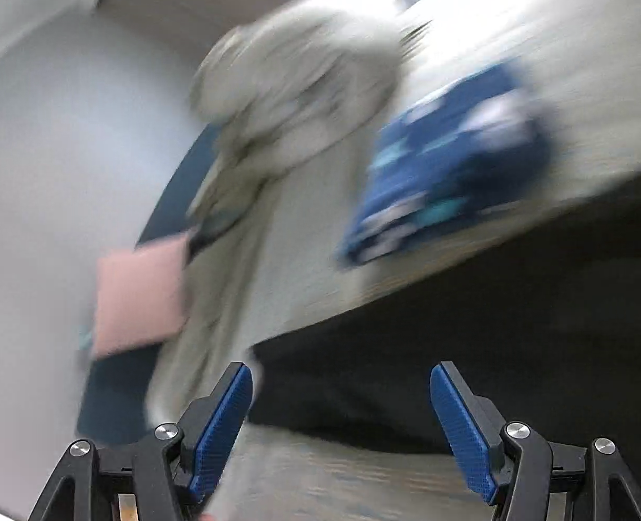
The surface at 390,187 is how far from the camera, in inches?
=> approx. 14.7 inches
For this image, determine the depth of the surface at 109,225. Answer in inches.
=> approx. 47.3 inches
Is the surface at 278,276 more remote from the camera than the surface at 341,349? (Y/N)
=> Y
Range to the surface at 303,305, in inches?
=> approx. 21.5 inches
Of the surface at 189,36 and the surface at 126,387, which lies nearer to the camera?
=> the surface at 126,387
